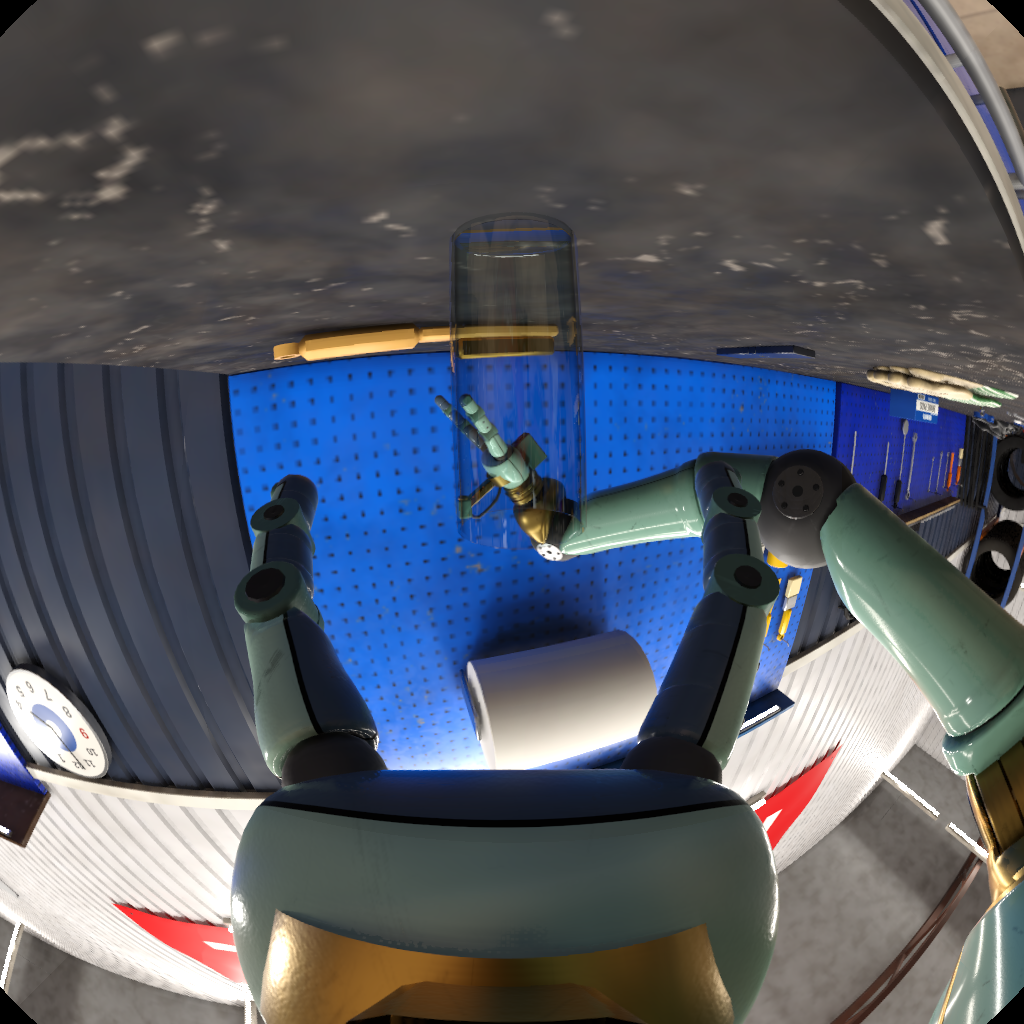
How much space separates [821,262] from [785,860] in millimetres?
5442

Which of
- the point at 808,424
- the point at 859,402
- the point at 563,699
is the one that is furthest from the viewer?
the point at 859,402

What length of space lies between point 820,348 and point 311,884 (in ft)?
1.840

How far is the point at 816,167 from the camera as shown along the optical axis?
0.200 ft

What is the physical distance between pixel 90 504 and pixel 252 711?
1.736 ft

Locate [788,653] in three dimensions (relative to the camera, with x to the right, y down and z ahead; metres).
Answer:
(0.893, 0.457, 1.104)

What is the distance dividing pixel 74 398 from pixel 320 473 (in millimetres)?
542

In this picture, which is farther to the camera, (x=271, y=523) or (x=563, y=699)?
(x=563, y=699)

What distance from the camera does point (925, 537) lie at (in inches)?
56.25

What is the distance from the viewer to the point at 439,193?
0.332 ft

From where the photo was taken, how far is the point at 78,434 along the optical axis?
0.455 m

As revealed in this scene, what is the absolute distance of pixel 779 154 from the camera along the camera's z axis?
61 mm

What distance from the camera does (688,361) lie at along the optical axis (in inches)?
28.26

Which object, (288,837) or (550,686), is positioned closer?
(288,837)

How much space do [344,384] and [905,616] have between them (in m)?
0.671

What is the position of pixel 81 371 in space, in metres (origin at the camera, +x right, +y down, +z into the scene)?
(-0.755, -0.246, 0.429)

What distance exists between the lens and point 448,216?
0.120 meters

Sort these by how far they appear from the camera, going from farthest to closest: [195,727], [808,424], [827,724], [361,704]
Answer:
1. [827,724]
2. [808,424]
3. [195,727]
4. [361,704]

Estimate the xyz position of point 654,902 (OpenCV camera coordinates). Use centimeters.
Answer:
(1.0, 2.7, 1.9)

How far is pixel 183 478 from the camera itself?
0.559 metres

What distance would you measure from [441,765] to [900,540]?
3.037 feet

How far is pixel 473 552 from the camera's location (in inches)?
27.45

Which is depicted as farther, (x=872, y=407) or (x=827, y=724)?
(x=827, y=724)
